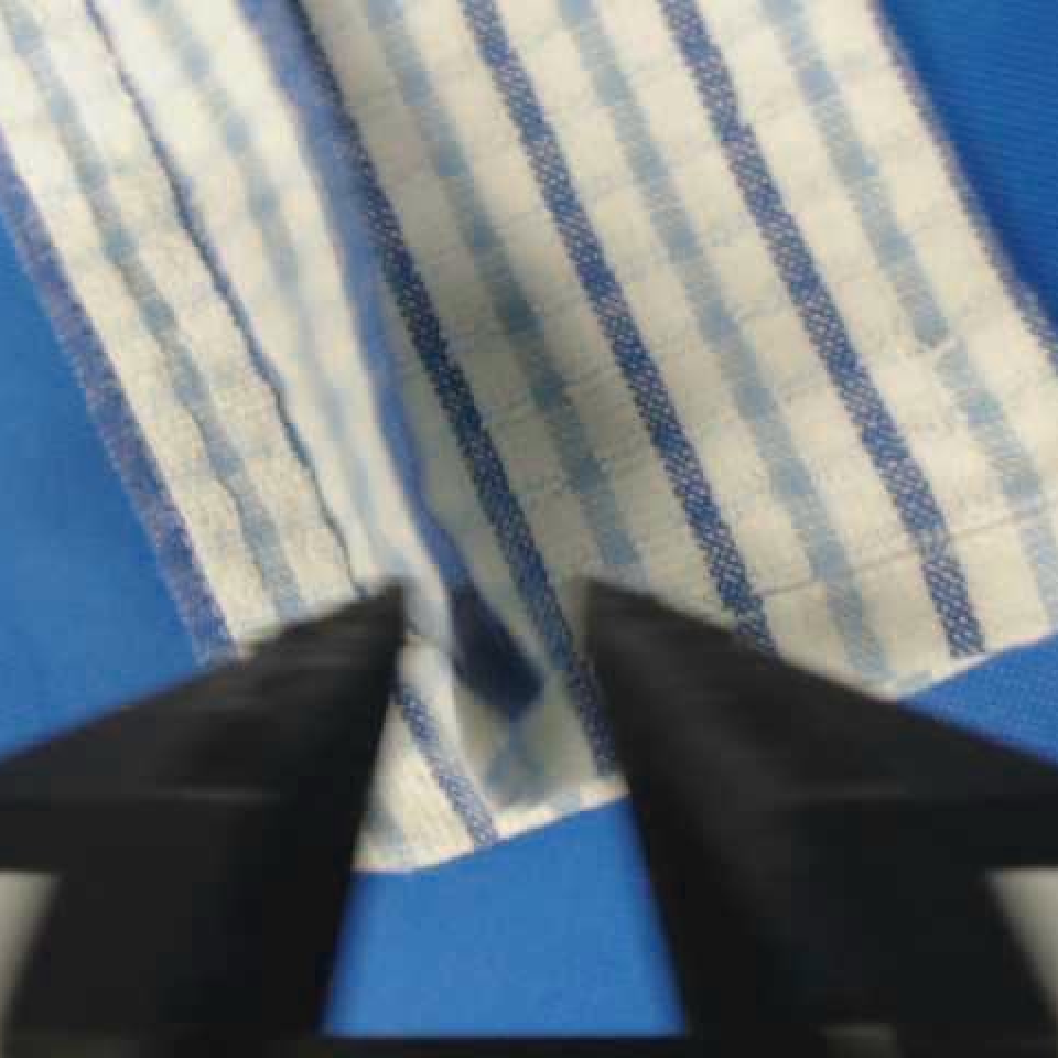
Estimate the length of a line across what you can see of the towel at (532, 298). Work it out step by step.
Physical span ≈ 14.0 cm
Endpoints: (113, 461), (941, 140)
Apparent span = √((941 - 113)² + (461 - 140)²) = 888 px
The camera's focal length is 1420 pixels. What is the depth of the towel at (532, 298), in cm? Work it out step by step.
Distance from the camera = focal length × physical span / apparent span = 1420 × 14.0 / 888 = 22.4 cm
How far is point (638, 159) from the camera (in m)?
0.217
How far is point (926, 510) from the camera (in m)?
0.211
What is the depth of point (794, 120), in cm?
21.4
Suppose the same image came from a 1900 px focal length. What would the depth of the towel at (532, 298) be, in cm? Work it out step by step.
Distance from the camera = focal length × physical span / apparent span = 1900 × 14.0 / 888 = 30.0 cm
